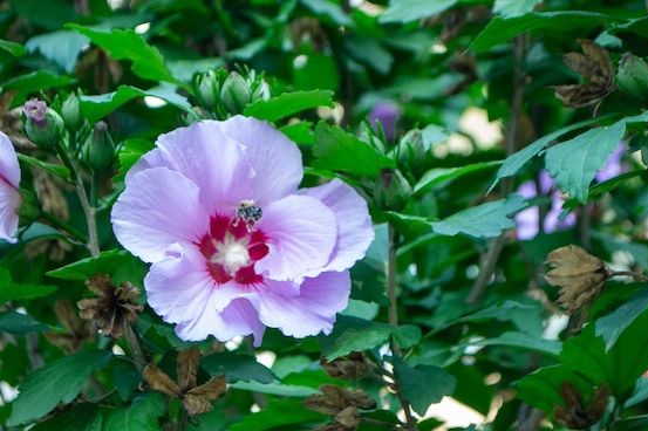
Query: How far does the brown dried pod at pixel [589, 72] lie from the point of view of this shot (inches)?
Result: Approximately 23.1 inches.
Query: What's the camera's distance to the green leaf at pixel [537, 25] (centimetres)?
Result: Approximately 59.2 centimetres.
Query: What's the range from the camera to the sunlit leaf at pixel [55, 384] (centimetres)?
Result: Approximately 57.5 centimetres.
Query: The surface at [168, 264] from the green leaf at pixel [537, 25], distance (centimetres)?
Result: Approximately 16.7 centimetres.
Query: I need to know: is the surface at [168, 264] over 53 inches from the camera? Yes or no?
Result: No.
